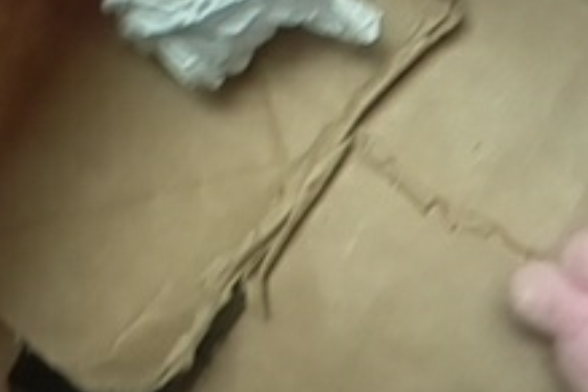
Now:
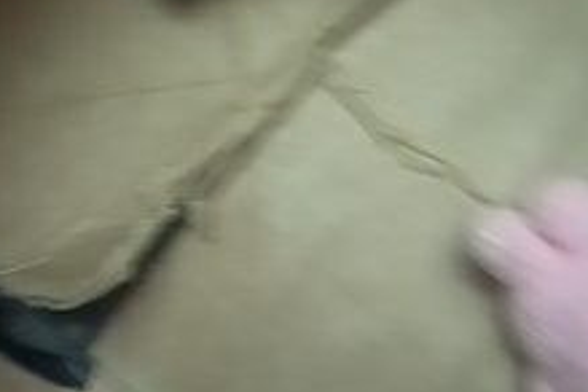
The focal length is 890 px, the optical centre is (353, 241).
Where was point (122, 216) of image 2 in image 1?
[182, 305]
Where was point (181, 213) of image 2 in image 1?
[238, 296]
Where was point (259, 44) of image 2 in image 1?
[296, 126]
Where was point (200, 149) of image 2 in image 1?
[250, 232]
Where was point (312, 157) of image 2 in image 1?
[358, 228]
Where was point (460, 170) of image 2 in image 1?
[502, 225]
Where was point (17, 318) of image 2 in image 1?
out of view
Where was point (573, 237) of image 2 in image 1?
out of view
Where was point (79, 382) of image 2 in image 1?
out of view
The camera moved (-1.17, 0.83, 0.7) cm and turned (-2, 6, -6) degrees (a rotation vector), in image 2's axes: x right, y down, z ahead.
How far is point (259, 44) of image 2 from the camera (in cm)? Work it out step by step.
In image 1: (296, 126)
Lens distortion: small
Without the rotation = (296, 126) rotated by (2, -6, 6) degrees = (215, 82)
Disparity in x = 215 - 259 = -44 px
Pixels from centre = 215 - 353 = -138 px
Depth = (focal length * move right - pixels from centre * move ahead) / disparity = (890 * (-1.17) - (-138) * 0.7) / (-44) = (-1041.3 - (-96.6)) / (-44) = -944.7 / (-44) = 21.5 cm
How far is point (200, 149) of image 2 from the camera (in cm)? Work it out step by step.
In image 1: (250, 232)
Lens distortion: small
Without the rotation = (250, 232) rotated by (2, -6, 6) degrees = (157, 185)
Disparity in x = 157 - 200 = -43 px
Pixels from centre = 157 - 353 = -196 px
Depth = (focal length * move right - pixels from centre * move ahead) / disparity = (890 * (-1.17) - (-196) * 0.7) / (-43) = (-1041.3 - (-137.2)) / (-43) = -904.1 / (-43) = 21.0 cm
